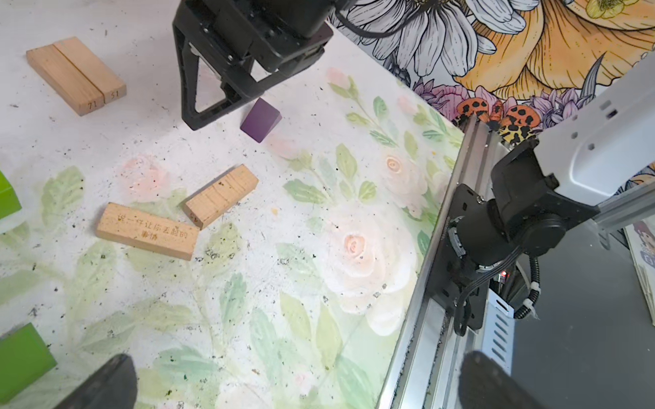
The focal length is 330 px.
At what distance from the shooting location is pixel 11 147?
255 mm

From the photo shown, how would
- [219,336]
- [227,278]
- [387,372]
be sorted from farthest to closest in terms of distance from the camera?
1. [387,372]
2. [227,278]
3. [219,336]

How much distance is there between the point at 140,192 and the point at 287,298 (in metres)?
0.16

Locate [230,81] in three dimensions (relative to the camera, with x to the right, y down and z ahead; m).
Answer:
(-0.061, -0.072, 0.201)

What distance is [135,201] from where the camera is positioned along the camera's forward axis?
0.28m

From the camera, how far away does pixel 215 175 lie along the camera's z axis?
33.5 cm

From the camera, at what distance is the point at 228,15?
19.0cm

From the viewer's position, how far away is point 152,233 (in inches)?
10.41

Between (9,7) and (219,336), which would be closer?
(219,336)

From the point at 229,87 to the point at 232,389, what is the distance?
20.7cm

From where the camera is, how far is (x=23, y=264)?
0.737 feet

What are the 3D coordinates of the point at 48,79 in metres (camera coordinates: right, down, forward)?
(-0.264, -0.110, 0.288)

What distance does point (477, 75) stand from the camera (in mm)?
624

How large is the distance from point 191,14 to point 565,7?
0.57 metres

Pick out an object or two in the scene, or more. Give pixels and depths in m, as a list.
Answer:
- lone tan block (147, 231): 0.263 m

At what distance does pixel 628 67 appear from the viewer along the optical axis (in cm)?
53.6

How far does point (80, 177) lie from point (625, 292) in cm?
76.6

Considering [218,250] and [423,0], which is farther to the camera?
[423,0]
